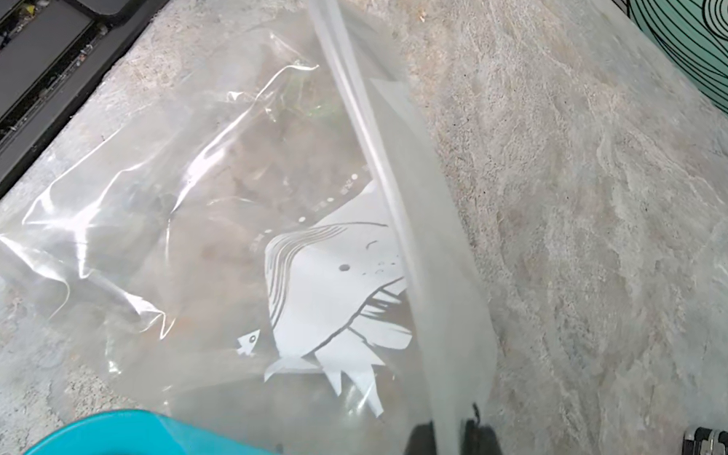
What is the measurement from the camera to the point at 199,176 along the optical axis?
32.3cm

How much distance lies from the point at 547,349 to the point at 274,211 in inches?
9.70

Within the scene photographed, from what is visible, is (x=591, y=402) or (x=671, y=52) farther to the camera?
(x=671, y=52)

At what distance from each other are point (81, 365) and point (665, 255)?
19.64 inches

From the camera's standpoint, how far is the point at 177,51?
1.092 ft

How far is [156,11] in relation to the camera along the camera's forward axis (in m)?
0.332

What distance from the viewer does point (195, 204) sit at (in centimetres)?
32.0

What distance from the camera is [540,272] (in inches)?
16.29

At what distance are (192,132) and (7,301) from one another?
119 mm

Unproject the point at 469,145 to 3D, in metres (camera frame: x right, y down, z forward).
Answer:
(0.093, -0.066, 0.406)

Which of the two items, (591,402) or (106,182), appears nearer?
(106,182)

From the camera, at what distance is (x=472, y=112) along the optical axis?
0.412 m

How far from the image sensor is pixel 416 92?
39.4 centimetres

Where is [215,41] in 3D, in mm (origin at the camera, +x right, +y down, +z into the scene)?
(-95, -118, 342)

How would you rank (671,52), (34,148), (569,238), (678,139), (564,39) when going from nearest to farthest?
(34,148) → (569,238) → (564,39) → (678,139) → (671,52)

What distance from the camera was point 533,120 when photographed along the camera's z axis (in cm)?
43.8

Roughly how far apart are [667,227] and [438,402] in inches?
20.12
